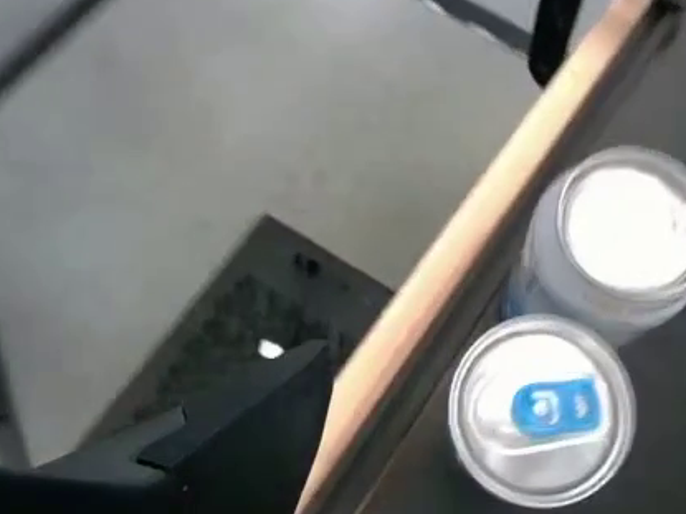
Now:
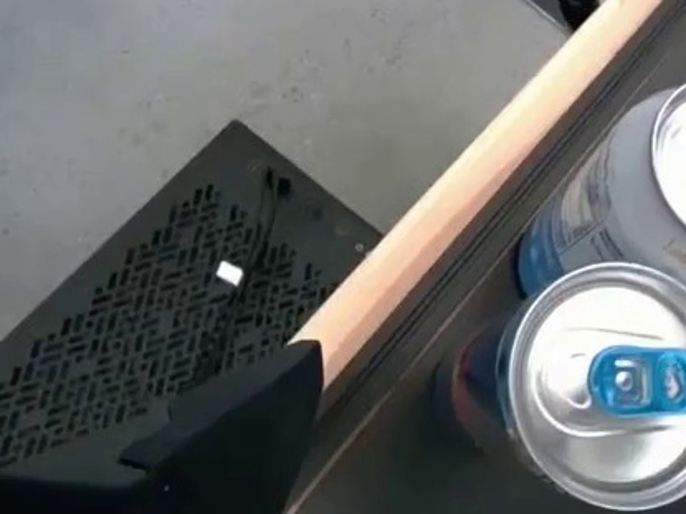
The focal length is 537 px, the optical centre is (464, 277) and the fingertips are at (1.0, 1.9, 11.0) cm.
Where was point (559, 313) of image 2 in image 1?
[489, 361]
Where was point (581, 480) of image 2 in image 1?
[518, 489]
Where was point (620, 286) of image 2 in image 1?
[537, 335]
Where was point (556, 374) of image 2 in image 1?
[487, 409]
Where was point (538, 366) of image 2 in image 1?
[473, 404]
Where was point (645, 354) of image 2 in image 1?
[555, 386]
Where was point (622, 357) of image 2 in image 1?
[537, 391]
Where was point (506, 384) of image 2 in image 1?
[452, 421]
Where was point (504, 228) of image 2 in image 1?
[483, 288]
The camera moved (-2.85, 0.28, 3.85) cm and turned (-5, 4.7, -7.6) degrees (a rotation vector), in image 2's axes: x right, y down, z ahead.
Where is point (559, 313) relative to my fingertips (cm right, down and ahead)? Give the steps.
Match in image 1: (489, 361)
Lens distortion: small
With the camera's turn undone = (489, 361) rotated by (5, -4.7, 7.6) degrees = (437, 313)
Disparity in x = 437 - 559 = -122 px
Pixels from centre = 437 - 464 = -27 px
Depth = (focal length * move right - pixels from centre * move ahead) / disparity = (537 * (-2.85) - (-27) * 3.85) / (-122) = (-1530.45 - (-103.95)) / (-122) = -1426.5 / (-122) = 11.7 cm
Right of the camera = (x - centre x) * depth / focal length = (559 - 464) * 11.7 / 537 = 2.1 cm
Down from the camera = (y - centre y) * depth / focal length = (313 - 277) * 11.7 / 537 = 0.8 cm
From the fingertips = (right, down, depth) - fingertips = (2.1, 0.8, 11.7) - (1.0, 1.9, 11.0) = (1.1, -1.1, 0.7) cm
Would the fingertips close on that exact spot? maybe
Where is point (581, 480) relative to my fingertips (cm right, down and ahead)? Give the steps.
Match in image 1: (518, 489)
Lens distortion: small
With the camera's turn undone = (518, 489) rotated by (5, -4.7, 7.6) degrees = (448, 438)
Disparity in x = 448 - 581 = -133 px
Pixels from centre = 448 - 464 = -16 px
Depth = (focal length * move right - pixels from centre * move ahead) / disparity = (537 * (-2.85) - (-16) * 3.85) / (-133) = (-1530.45 - (-61.6)) / (-133) = -1468.85 / (-133) = 11.0 cm
Right of the camera = (x - centre x) * depth / focal length = (581 - 464) * 11.0 / 537 = 2.4 cm
Down from the camera = (y - centre y) * depth / focal length = (480 - 277) * 11.0 / 537 = 4.2 cm
From the fingertips = (right, down, depth) - fingertips = (2.4, 4.2, 11.0) - (1.0, 1.9, 11.0) = (1.4, 2.3, 0.0) cm
Would the fingertips close on that exact spot? no
